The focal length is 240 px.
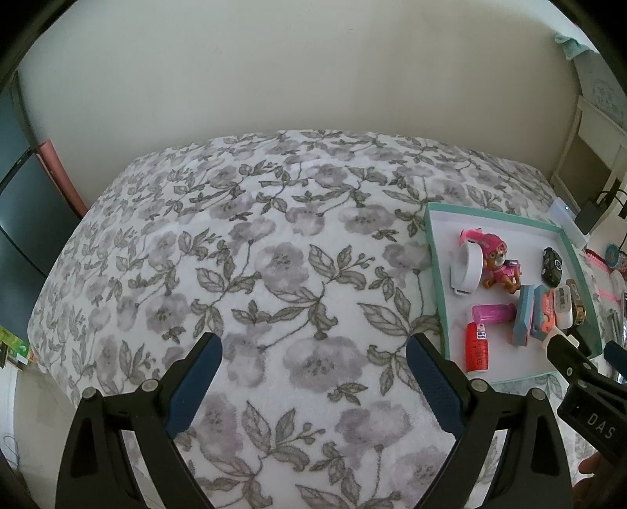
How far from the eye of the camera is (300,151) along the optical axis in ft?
1.46

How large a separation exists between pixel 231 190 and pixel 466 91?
0.57m

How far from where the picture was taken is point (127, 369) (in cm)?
22.5

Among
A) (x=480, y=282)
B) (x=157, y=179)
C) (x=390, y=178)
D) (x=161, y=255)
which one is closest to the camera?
(x=480, y=282)

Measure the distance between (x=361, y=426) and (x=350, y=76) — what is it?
24.56 inches

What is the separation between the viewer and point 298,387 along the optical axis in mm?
212

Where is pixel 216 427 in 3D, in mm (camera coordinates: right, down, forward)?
(-96, 159, 189)

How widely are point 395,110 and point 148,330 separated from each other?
0.64 meters

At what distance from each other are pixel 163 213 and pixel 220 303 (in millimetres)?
260

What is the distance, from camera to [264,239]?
12.61 inches

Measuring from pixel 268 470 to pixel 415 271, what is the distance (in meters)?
0.27

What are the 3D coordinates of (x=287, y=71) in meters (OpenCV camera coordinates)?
(-0.058, -0.465, 0.421)

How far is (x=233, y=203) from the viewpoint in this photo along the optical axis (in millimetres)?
364

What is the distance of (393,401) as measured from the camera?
0.19 metres

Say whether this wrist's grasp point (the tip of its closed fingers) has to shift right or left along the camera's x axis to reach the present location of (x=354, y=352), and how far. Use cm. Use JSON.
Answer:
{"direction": "right", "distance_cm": 4.2}

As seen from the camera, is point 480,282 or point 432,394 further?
point 480,282

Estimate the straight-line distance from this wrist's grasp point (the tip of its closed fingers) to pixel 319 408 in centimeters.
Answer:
11.7

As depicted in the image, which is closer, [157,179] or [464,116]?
[464,116]

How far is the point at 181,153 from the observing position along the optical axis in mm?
544

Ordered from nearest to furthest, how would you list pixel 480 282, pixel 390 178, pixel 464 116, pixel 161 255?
pixel 480 282, pixel 161 255, pixel 390 178, pixel 464 116

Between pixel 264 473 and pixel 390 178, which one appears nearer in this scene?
pixel 264 473

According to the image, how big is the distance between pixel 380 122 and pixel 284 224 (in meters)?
0.38

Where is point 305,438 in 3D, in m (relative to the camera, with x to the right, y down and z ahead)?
(-0.007, 0.156, 0.182)

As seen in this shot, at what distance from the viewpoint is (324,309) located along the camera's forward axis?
25.6cm

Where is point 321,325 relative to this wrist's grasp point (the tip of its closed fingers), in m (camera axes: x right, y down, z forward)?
(0.010, 0.023, 0.116)

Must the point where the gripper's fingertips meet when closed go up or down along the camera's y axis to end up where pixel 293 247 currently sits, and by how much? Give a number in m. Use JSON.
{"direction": "up", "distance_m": 0.063}

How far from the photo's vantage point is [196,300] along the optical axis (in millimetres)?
277
